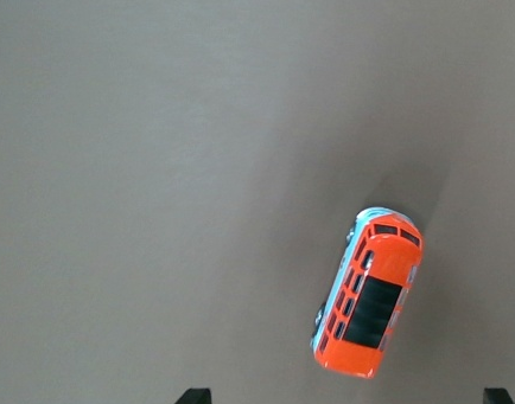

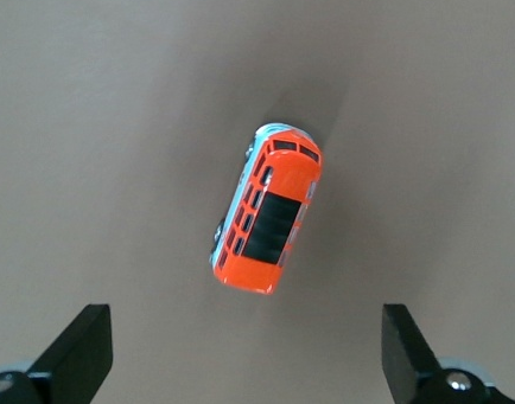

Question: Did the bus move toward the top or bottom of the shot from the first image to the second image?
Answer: Top

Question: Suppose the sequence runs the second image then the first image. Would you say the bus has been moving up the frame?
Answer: No

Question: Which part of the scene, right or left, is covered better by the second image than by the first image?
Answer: Right

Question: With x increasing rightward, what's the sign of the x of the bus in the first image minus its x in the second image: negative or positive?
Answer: Positive

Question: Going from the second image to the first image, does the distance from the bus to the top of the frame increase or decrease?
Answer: Increase

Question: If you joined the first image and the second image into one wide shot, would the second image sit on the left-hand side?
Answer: No

